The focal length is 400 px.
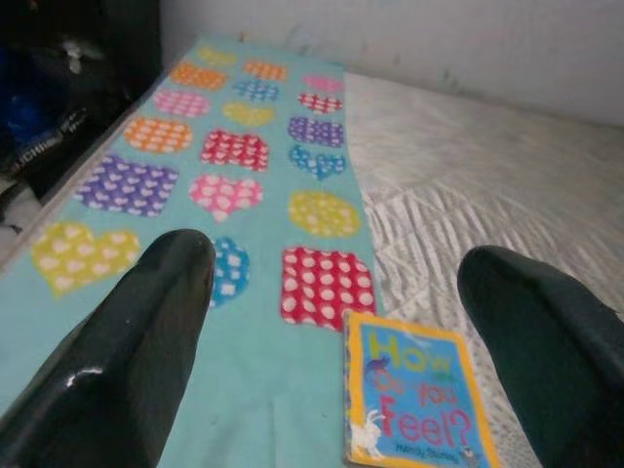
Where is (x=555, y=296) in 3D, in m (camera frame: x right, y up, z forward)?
(0.042, -0.011, 0.070)

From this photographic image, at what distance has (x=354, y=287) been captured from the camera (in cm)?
57.5

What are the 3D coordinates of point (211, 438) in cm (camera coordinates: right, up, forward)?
(-10.0, -19.3, 37.5)

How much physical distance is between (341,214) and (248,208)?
16.5 centimetres

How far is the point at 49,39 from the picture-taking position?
1.005m

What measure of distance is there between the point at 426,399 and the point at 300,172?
0.484 meters

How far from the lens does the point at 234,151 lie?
79.5 cm

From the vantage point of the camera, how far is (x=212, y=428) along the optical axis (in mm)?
381

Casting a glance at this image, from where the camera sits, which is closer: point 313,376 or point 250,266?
point 313,376

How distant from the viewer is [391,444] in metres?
0.408

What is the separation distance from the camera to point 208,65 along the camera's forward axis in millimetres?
1113

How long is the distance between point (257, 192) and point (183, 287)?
638 mm

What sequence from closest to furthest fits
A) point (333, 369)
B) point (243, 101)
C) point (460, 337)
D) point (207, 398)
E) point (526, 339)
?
point (526, 339) < point (207, 398) < point (333, 369) < point (460, 337) < point (243, 101)

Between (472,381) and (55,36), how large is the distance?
3.964 feet

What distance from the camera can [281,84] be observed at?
1.130m

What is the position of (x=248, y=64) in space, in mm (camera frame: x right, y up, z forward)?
(-206, 507, 1182)

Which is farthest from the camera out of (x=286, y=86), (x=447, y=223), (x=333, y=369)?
(x=286, y=86)

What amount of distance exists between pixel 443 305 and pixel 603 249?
1.494ft

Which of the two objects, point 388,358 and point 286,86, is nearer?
point 388,358

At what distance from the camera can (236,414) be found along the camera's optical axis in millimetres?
396

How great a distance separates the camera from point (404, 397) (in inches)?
17.84

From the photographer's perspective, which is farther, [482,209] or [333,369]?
[482,209]

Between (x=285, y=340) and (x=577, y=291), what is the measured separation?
1.415 feet
